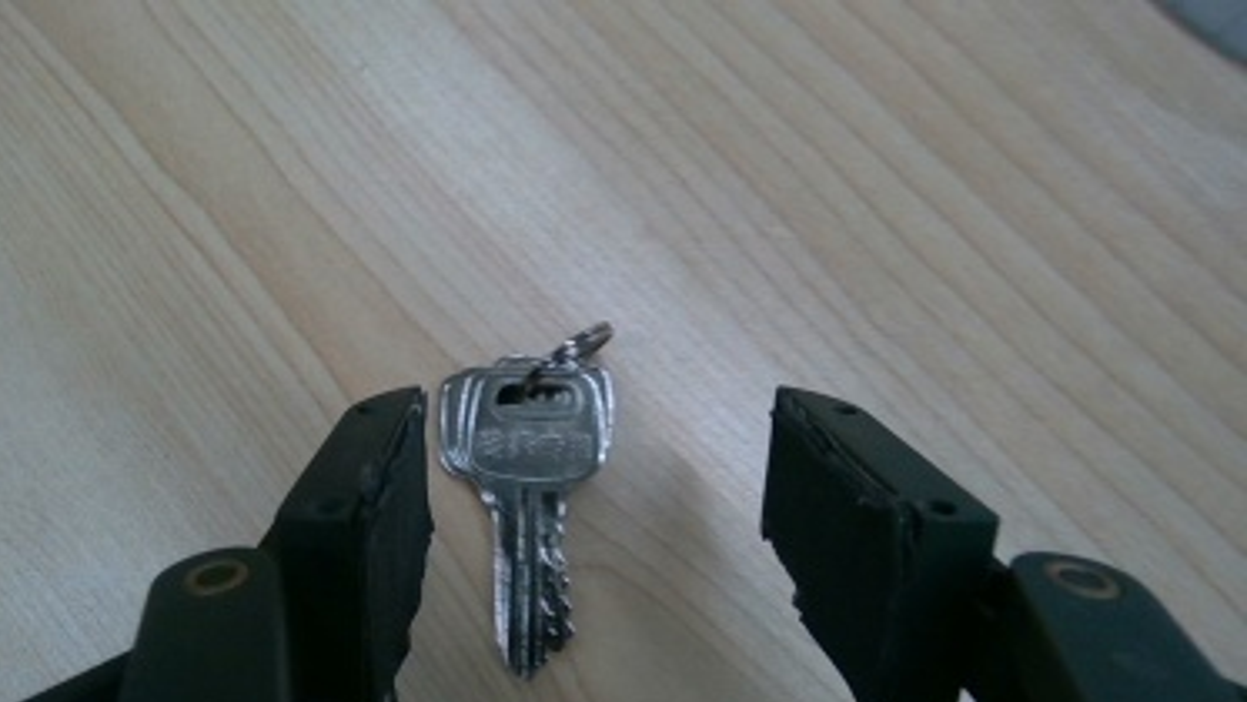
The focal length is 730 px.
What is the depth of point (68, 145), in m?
0.152
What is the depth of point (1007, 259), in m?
0.142
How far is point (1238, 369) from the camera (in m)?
0.137
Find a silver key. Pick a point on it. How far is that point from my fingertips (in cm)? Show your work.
Where the fingertips would meet: pixel (594, 443), depth: about 11.2 cm
Silver key: pixel (526, 409), depth: about 12.8 cm
Forward = object depth - fingertip depth = 12.8 - 11.2 = 1.6 cm
Right of the fingertips: about -1.1 cm
Down from the fingertips: about -0.5 cm
Distance = sqrt(forward^2 + right^2 + down^2) = sqrt(1.6^2 + (-1.1)^2 + (-0.5)^2) = 2.0 cm
